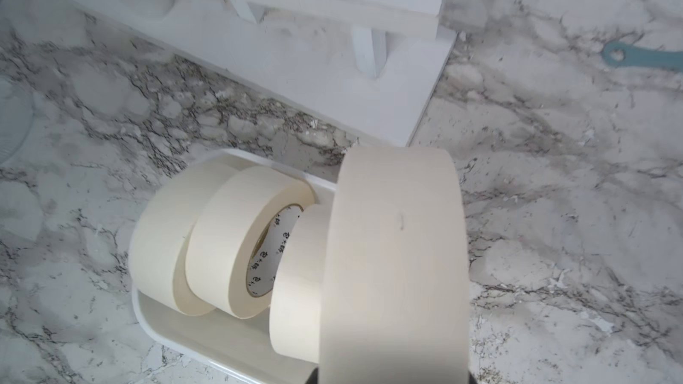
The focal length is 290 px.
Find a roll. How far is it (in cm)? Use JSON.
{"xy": [387, 343], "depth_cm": 6.8}
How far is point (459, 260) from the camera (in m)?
0.07
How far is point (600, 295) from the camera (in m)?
0.29
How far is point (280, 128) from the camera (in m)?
0.33
